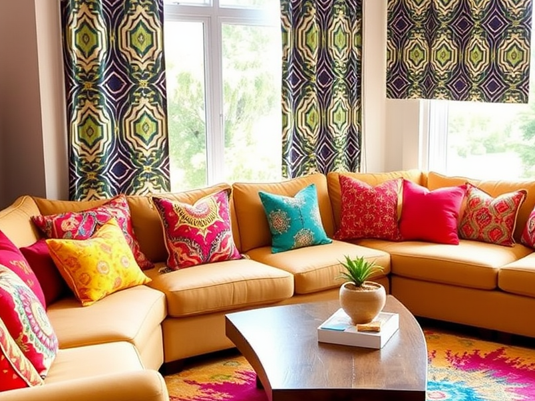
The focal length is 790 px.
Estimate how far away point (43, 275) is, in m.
3.469
